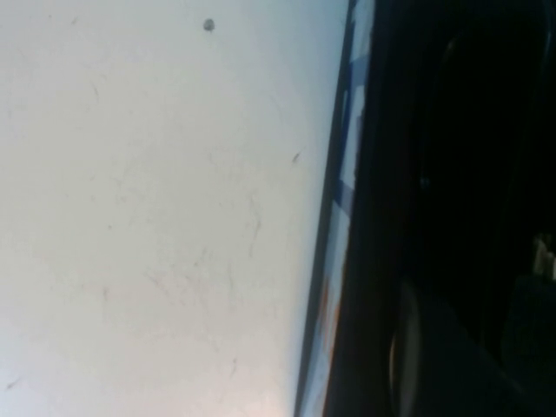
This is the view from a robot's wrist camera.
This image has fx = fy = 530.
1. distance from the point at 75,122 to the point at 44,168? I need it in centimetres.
1.7
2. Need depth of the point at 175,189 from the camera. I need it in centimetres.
16.6
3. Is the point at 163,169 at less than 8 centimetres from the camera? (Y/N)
N
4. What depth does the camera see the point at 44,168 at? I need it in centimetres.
16.4
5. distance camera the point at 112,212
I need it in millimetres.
167
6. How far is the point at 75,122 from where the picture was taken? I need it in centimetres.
16.2
